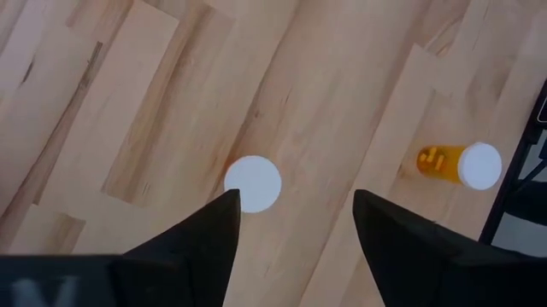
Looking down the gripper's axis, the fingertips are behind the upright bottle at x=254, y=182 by 10 cm.
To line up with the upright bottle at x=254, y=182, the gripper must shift left.
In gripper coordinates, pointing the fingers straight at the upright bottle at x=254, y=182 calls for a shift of 3 cm left and 4 cm down.
